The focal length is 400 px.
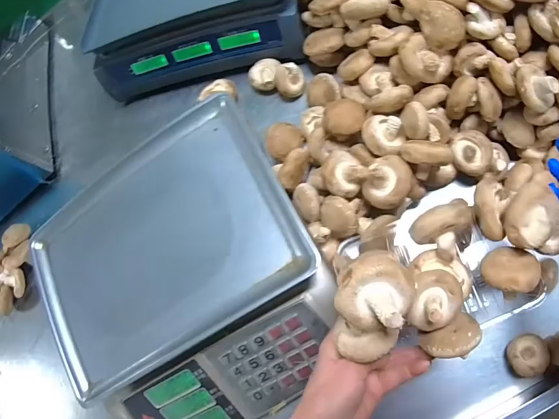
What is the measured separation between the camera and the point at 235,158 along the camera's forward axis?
0.44m

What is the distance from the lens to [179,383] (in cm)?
42.8

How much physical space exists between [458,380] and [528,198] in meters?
0.25

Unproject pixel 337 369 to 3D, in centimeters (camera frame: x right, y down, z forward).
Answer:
(4.3, 12.3, 29.1)

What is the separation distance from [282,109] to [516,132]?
1.045 ft

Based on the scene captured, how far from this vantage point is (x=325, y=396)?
27.7 centimetres

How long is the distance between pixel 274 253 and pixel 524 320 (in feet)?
1.05

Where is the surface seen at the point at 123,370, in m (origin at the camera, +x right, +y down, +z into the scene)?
(-0.187, 0.175, 0.413)

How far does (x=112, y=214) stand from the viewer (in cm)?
47.3

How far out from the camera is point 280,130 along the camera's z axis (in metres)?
0.51

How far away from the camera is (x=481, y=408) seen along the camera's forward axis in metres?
0.39

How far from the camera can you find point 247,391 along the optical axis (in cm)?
42.5

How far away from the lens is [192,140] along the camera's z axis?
462mm

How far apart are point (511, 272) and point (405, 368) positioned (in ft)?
0.40

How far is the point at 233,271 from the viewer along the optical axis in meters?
0.40

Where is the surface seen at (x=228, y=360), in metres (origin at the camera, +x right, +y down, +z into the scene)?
(-0.059, 0.162, 0.417)
